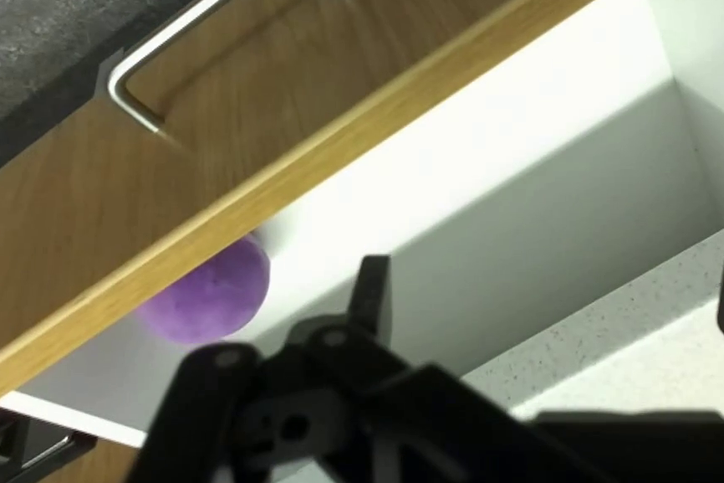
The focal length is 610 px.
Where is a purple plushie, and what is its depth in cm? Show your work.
Pixel: (211, 292)
Opposite edges: (161, 336), (268, 264)
Size in pixels = sqrt((268 - 161)^2 + (336 - 264)^2) = 129 px
Actual size: about 6.9 cm
Distance = focal length * actual size / size in pixels = 610 * 6.9 / 129 = 32.6 cm
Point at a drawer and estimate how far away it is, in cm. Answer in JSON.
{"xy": [400, 91], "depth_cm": 20.0}
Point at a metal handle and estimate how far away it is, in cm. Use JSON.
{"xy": [206, 10], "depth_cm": 24.0}
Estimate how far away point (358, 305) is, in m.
0.129
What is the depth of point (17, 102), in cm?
100.4
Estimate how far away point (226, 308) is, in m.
0.340
